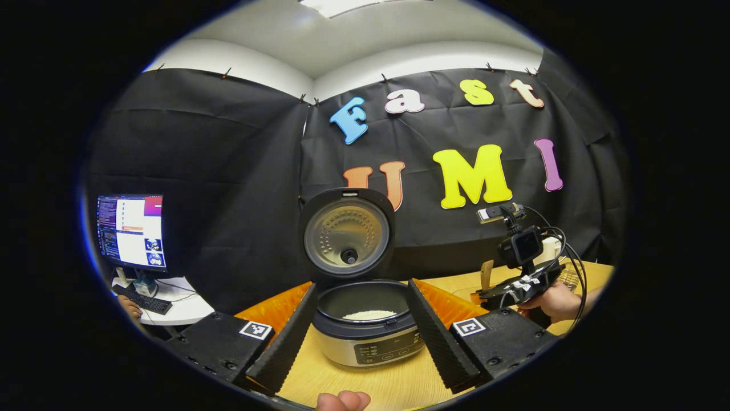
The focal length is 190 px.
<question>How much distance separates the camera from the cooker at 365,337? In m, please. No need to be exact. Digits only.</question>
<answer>0.19</answer>
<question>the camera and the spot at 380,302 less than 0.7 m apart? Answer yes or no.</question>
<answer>Yes.</answer>
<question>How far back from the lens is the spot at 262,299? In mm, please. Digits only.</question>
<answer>704</answer>
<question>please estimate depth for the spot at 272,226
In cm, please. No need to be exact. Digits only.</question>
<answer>84</answer>
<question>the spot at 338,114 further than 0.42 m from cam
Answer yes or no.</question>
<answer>Yes.</answer>
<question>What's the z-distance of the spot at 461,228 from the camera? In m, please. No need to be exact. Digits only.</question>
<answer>0.69</answer>
